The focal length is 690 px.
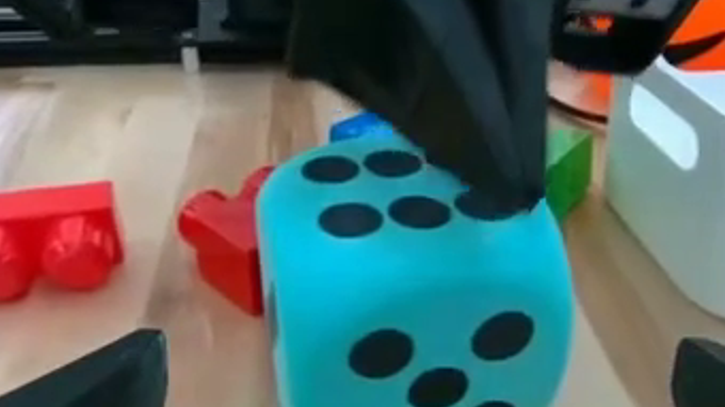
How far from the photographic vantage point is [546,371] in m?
0.189

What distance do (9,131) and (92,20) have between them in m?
0.275

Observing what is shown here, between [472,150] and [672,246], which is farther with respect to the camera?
[672,246]

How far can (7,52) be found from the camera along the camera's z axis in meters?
0.508

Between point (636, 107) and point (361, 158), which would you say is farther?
point (636, 107)

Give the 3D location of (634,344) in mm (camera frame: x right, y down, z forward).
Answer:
(103, 54, 262)

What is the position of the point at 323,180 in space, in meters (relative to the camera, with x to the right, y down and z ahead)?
(-0.011, -0.006, 0.201)

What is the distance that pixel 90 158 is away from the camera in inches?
15.33

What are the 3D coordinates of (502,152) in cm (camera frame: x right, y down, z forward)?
(3.0, -1.1, 14.9)

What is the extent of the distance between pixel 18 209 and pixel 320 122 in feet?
0.649

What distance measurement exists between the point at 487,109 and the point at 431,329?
5.7cm

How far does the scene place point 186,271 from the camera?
0.299 metres

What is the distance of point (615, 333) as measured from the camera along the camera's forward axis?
26.7 cm

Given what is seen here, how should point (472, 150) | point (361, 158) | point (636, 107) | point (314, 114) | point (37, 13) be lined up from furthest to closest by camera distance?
1. point (37, 13)
2. point (314, 114)
3. point (636, 107)
4. point (361, 158)
5. point (472, 150)

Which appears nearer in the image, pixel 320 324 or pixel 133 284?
pixel 320 324

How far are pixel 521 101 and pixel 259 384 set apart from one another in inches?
5.61

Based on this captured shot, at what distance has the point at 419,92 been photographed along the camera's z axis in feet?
0.538

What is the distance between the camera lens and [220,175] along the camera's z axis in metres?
0.374

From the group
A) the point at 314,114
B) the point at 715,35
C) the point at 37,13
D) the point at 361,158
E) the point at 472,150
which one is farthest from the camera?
the point at 37,13

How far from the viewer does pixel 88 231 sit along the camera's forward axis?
28.2cm

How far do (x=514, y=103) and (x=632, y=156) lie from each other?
0.187m

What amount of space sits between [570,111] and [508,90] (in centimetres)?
30.9

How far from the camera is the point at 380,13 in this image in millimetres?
175
